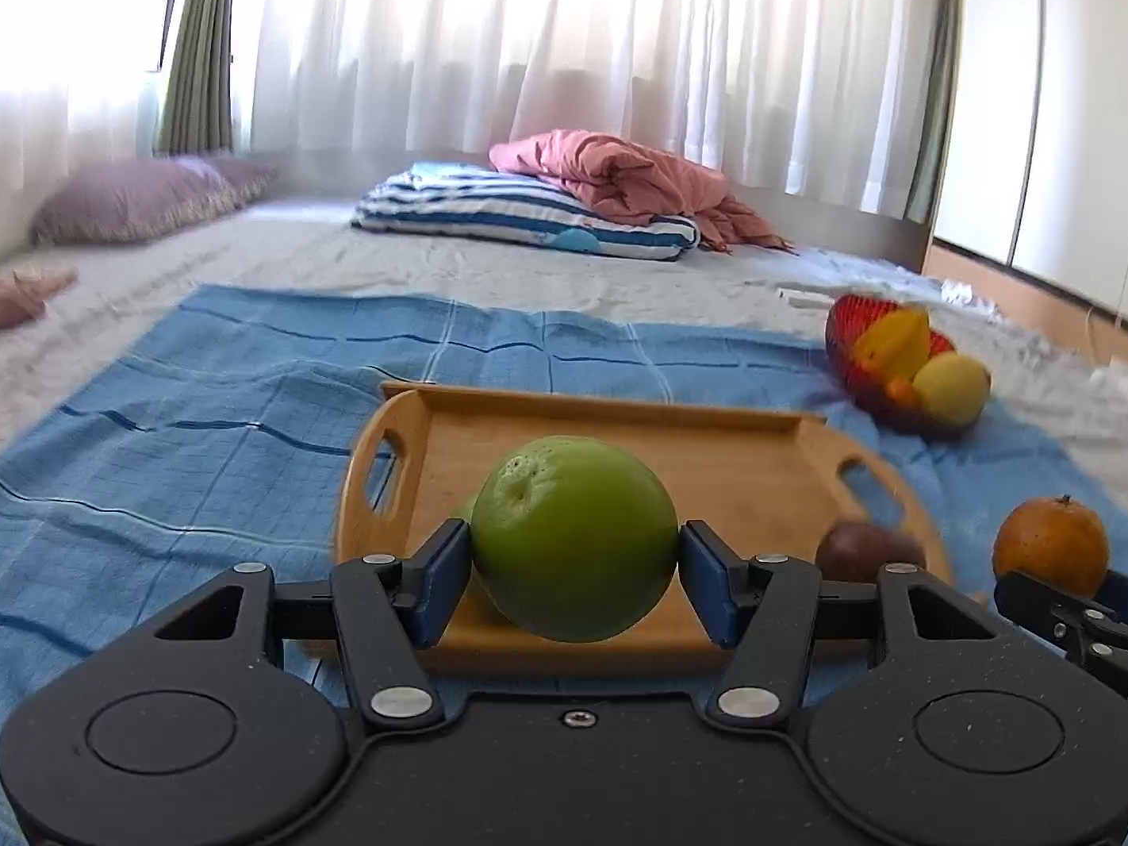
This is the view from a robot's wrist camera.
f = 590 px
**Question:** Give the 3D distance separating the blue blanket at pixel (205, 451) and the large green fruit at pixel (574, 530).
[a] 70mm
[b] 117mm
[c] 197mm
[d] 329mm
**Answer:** d

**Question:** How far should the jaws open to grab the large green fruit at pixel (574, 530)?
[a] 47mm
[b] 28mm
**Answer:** a

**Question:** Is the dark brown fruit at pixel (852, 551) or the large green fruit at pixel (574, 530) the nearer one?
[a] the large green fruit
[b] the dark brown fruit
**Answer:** a

